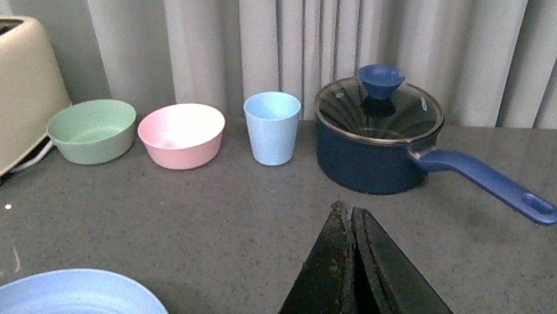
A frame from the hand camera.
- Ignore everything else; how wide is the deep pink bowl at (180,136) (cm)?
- 11.4 cm
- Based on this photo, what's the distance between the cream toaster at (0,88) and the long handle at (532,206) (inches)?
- 24.6 in
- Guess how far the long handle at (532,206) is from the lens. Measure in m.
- 0.424 m
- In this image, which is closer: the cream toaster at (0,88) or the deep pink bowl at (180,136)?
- the cream toaster
